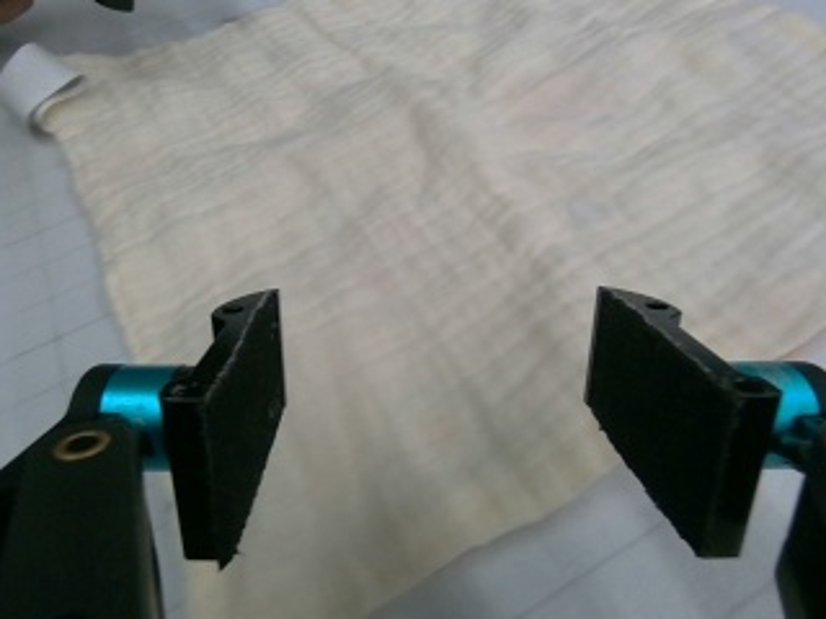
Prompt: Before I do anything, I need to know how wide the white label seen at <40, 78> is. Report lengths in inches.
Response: Around 1.3 inches.

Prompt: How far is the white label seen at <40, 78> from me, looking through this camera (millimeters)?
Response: Around 261 millimeters.

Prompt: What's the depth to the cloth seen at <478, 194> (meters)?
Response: Around 0.197 meters.

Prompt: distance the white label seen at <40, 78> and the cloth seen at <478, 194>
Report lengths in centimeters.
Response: Around 21.5 centimeters.

